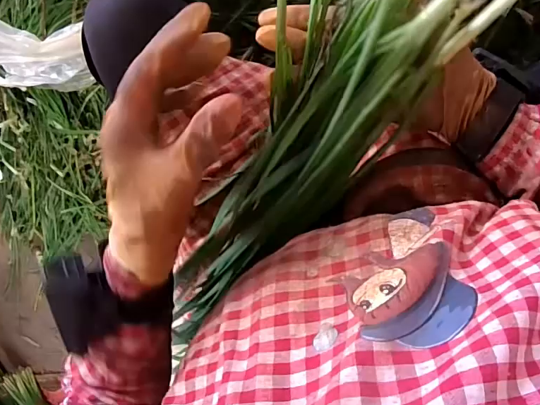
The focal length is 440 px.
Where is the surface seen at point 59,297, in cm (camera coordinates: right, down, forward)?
(-13.0, 6.1, 24.2)

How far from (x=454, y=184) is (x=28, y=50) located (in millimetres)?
539

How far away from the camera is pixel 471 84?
0.874 feet

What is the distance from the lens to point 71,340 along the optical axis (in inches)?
10.30

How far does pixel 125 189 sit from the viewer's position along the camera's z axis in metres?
0.250

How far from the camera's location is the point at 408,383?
0.170 metres

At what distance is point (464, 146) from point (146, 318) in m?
0.256

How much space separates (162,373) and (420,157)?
0.844ft

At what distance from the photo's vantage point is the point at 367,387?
171 millimetres

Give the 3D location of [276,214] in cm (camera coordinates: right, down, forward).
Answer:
(0.5, 0.8, 31.2)

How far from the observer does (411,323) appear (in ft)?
0.642

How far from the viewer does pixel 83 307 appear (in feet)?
0.823

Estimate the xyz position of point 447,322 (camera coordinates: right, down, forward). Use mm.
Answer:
(81, 60, 192)

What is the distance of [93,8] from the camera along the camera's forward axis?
33.2 cm

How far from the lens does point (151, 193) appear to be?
0.243m
